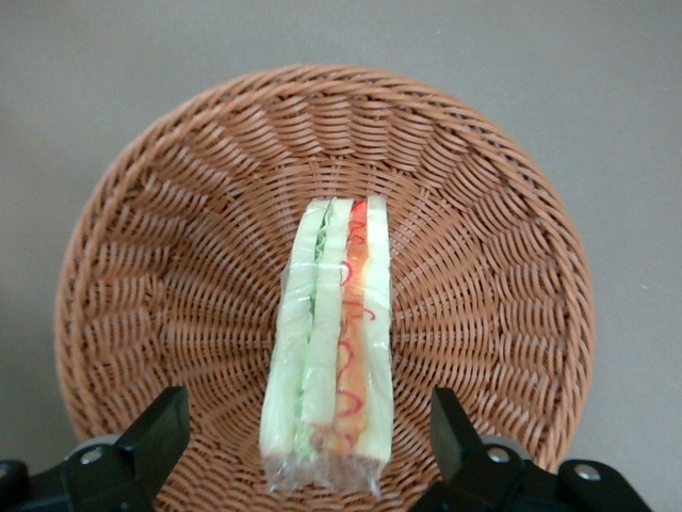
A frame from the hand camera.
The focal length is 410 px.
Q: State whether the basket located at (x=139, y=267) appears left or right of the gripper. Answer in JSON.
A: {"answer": "left"}
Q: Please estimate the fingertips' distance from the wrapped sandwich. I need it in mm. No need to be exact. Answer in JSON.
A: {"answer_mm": 22}
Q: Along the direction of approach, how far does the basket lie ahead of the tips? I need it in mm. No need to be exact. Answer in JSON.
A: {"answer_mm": 94}
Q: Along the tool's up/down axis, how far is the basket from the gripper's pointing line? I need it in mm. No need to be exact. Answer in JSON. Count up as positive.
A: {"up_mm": 34}
